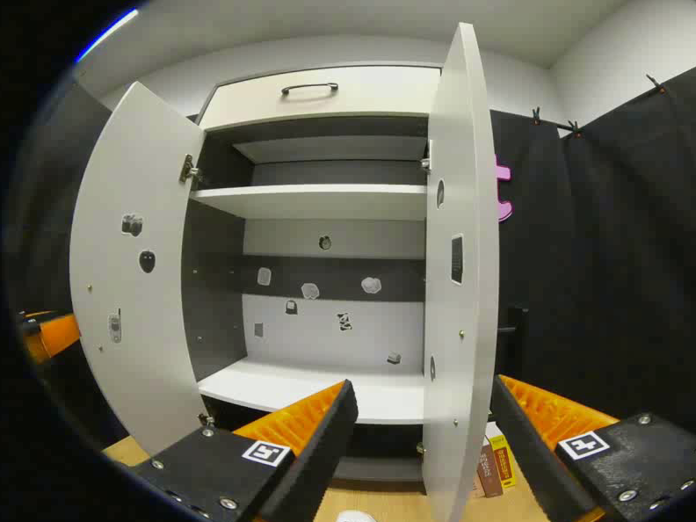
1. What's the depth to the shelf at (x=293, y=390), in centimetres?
50.9
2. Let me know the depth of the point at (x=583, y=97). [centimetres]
93.0
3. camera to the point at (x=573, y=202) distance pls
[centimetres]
80.1
